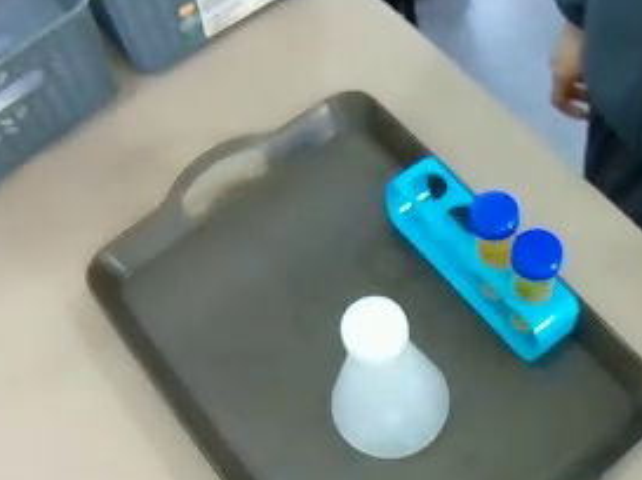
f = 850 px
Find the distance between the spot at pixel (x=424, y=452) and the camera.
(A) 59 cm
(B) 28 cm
A
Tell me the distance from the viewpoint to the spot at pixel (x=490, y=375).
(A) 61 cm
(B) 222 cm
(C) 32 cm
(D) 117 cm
A
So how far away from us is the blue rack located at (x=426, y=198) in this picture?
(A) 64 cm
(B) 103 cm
A
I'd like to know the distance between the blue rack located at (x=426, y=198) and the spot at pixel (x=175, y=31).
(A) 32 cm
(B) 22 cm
A
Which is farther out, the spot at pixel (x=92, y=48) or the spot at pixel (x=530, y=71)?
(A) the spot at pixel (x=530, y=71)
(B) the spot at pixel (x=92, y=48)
A
